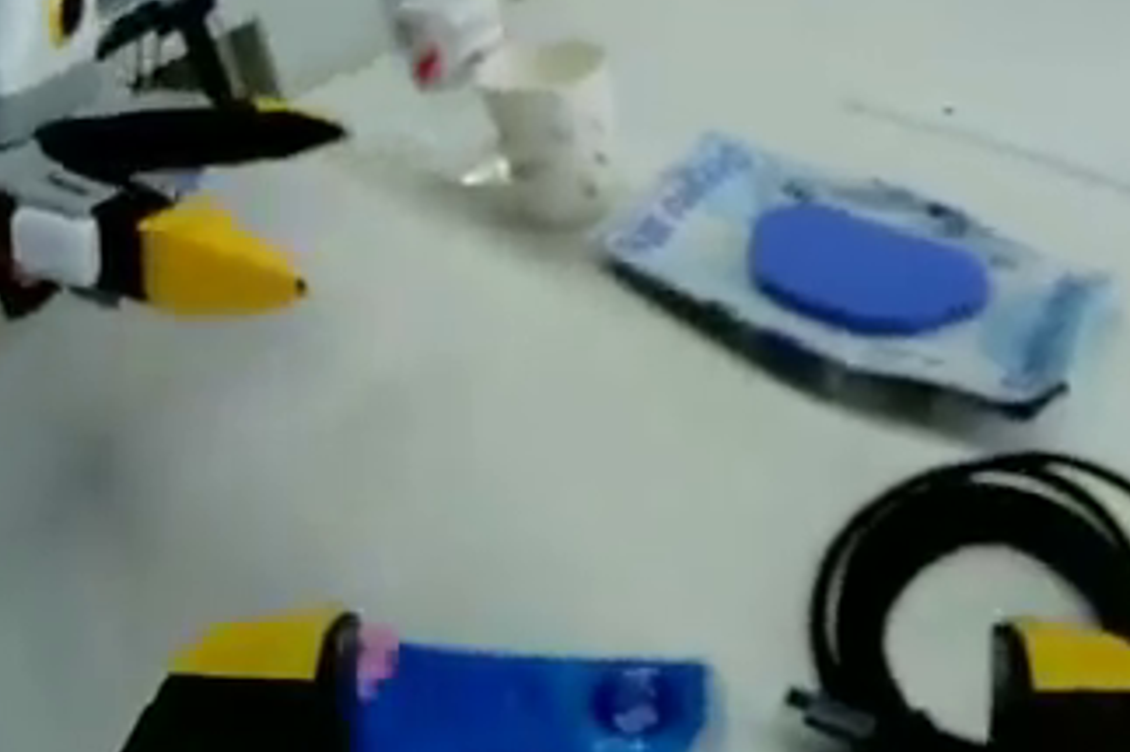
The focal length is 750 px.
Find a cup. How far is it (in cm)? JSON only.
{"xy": [547, 92], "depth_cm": 31.7}
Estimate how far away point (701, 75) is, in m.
0.52
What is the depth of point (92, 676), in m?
0.18
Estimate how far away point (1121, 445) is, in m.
0.22
